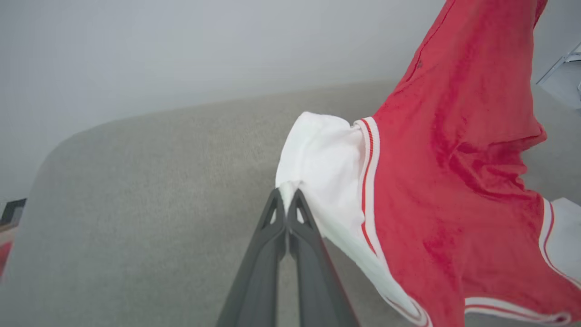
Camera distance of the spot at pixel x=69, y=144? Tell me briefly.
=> 303 mm.
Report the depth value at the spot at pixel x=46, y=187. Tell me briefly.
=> 265 mm or so.
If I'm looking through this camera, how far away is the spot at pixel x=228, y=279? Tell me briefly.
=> Maybe 212 mm.
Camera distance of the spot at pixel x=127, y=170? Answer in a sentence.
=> The spot at pixel x=127, y=170 sits about 277 mm away.
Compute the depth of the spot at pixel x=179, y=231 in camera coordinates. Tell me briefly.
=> About 236 mm.
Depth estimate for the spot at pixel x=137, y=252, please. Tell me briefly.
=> Around 222 mm.
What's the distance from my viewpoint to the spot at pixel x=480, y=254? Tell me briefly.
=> 216 mm from the camera.
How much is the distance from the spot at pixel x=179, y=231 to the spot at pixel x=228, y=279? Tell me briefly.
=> 74 mm
